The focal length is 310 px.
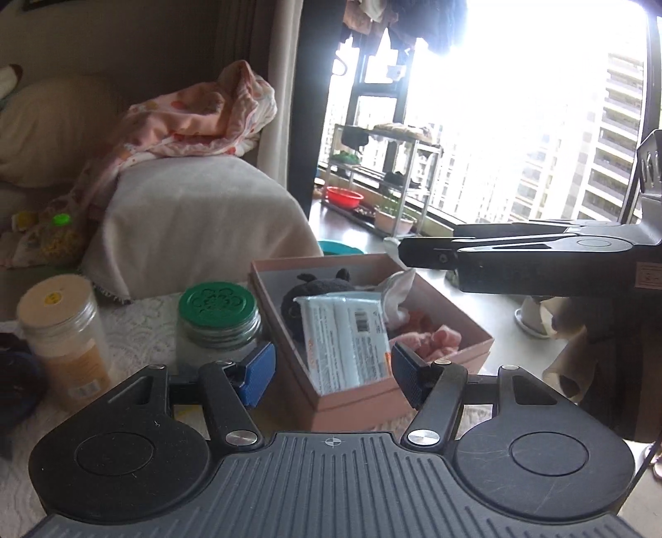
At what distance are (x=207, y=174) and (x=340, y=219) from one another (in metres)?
2.16

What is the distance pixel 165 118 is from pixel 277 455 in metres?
0.56

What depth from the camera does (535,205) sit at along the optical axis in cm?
184.5

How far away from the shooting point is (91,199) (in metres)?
0.39

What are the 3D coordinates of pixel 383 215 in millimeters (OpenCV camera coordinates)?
(378, -428, 2241)

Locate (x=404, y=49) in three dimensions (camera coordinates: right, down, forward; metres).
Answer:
(0.526, -1.636, 1.786)

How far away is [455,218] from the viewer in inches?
86.56

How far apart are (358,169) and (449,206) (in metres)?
0.82

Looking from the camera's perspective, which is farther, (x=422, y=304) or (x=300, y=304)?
(x=422, y=304)

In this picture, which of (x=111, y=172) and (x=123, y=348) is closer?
(x=123, y=348)

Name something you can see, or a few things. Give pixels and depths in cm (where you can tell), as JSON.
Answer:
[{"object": "black plush toy", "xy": [308, 289], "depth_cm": 30.9}, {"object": "green lid", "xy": [217, 318], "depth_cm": 22.3}, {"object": "beige lid", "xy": [56, 302]}, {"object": "white cloth", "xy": [399, 289], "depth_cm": 33.6}, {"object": "pink blanket", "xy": [194, 120], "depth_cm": 46.1}, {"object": "open pink box", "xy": [372, 404], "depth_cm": 22.1}]

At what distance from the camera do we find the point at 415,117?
231.4 cm

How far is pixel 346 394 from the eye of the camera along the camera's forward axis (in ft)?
0.66

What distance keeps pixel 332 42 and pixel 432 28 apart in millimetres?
1093

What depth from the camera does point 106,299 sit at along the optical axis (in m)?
0.32

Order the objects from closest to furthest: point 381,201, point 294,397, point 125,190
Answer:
point 294,397, point 125,190, point 381,201

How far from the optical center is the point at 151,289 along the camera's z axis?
0.34 metres

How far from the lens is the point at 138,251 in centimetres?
30.9
